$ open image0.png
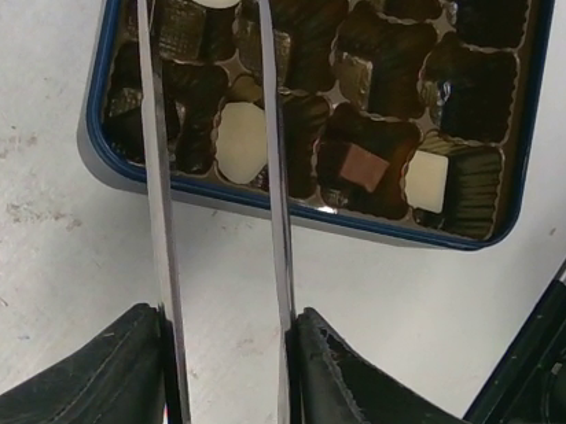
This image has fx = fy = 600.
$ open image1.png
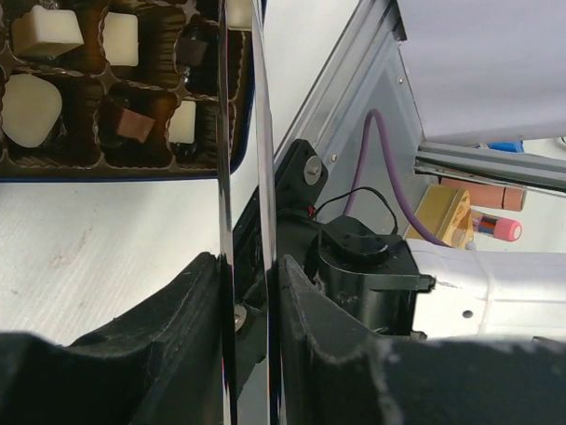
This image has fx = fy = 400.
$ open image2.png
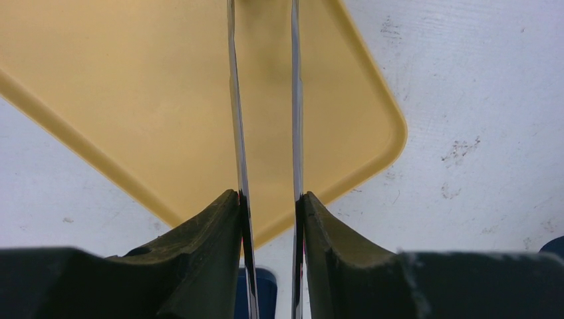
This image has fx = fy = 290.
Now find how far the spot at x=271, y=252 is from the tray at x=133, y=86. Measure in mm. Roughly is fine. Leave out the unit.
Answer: 208
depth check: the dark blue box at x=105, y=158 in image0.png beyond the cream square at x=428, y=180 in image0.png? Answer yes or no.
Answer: no
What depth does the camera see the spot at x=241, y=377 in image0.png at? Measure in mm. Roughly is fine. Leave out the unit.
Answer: 274
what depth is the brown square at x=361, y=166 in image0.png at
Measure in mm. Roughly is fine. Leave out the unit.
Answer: 260
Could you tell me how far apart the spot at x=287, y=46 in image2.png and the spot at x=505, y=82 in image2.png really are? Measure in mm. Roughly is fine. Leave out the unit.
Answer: 190
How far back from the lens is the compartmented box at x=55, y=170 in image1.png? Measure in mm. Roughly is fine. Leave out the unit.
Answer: 175
